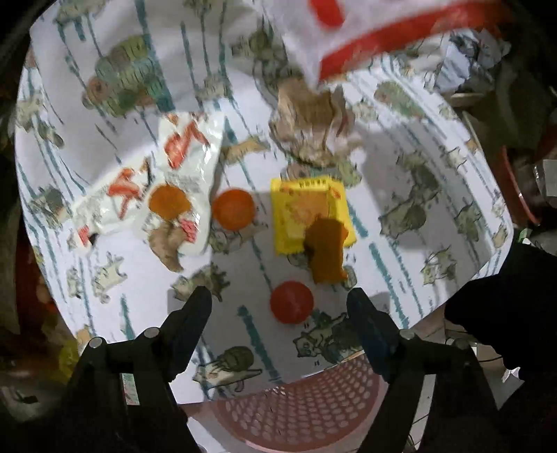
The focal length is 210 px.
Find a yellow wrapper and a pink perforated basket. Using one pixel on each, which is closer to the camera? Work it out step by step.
Yellow wrapper: at (298, 200), depth ≈ 15.6 cm
Pink perforated basket: at (306, 414), depth ≈ 28.5 cm
Compare the depths: 15.6 < 28.5
Answer: yellow wrapper
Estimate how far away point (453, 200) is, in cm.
16.0
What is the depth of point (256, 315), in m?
0.140
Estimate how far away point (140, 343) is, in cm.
6.2
